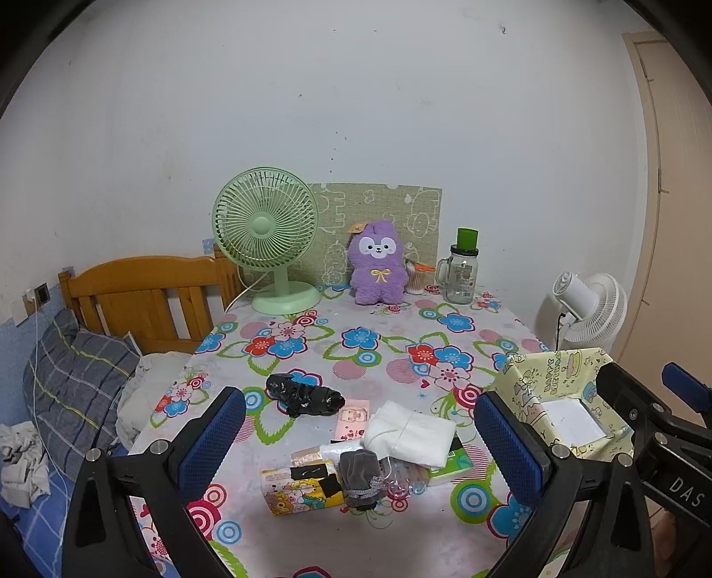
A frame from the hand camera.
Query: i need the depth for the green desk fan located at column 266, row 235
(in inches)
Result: ~19.0 inches
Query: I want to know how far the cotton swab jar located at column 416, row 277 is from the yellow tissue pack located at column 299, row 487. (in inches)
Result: ~23.0 inches
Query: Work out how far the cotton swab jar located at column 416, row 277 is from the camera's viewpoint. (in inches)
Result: ~27.3 inches
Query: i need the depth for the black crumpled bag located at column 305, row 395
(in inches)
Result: ~13.3 inches
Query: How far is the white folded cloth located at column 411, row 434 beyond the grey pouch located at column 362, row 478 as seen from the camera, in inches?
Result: ~1.6 inches
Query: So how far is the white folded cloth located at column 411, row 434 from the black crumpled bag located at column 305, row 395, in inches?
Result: ~5.9 inches
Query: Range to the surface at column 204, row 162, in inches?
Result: ~23.5 inches
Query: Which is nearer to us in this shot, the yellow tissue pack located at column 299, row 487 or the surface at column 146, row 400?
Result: the yellow tissue pack located at column 299, row 487
